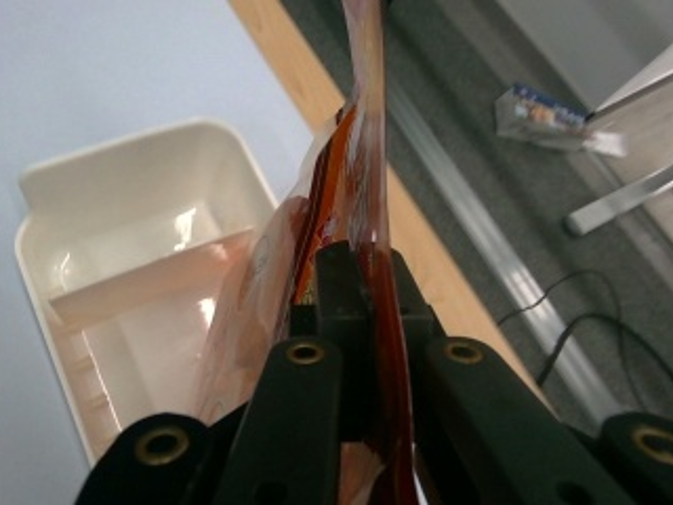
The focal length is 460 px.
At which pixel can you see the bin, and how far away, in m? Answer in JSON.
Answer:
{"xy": [70, 179], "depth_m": 0.252}

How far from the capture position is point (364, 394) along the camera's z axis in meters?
0.081

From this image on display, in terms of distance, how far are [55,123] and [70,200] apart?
12.0cm

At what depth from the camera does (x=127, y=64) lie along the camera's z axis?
1.249 ft

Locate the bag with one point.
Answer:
(348, 179)

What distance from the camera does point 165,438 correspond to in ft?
0.190

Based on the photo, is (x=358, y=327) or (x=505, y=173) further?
(x=505, y=173)

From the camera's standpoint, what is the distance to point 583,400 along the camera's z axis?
117.7 cm

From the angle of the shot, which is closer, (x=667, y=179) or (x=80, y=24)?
(x=80, y=24)

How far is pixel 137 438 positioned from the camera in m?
0.057

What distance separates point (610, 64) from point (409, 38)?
606mm

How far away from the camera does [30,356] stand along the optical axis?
281 mm

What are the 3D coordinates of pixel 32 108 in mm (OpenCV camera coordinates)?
(-237, -112, 342)

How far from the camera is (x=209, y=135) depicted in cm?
28.2

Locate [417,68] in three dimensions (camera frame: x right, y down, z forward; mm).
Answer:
(254, -581, 1453)

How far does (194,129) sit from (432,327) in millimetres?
238

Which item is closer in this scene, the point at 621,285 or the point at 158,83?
the point at 158,83

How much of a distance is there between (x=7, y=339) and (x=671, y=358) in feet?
5.081

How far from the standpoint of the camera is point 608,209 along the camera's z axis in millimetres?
1392
